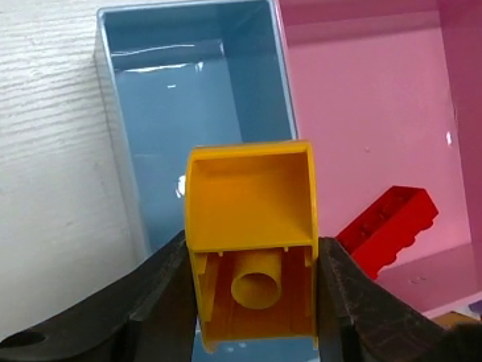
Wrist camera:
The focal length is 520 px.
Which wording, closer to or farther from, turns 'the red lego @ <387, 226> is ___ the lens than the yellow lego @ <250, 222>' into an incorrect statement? closer to
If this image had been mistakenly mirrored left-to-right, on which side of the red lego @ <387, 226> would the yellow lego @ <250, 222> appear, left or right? right
